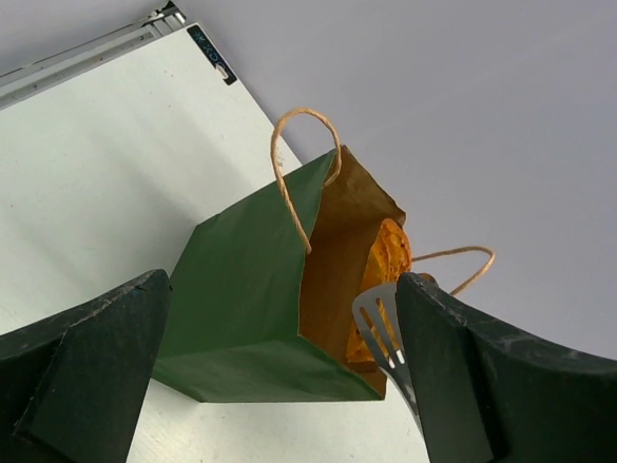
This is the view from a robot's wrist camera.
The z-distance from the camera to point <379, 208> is forty-three centimetres.
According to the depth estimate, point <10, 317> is thirty-eight centimetres from the camera.
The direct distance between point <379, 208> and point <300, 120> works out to thirty-eight centimetres.
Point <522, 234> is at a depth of seventy-three centimetres.
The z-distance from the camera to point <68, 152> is forty-seven centimetres.
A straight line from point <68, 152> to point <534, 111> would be sixty-three centimetres long.
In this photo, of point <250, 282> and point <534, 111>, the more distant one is point <534, 111>.
